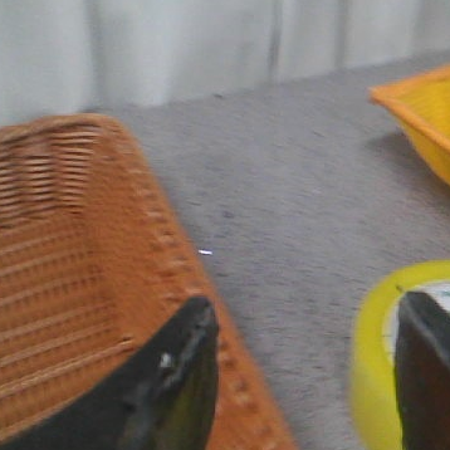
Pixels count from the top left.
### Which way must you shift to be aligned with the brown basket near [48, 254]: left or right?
left

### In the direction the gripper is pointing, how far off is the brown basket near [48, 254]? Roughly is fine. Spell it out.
twenty-five centimetres

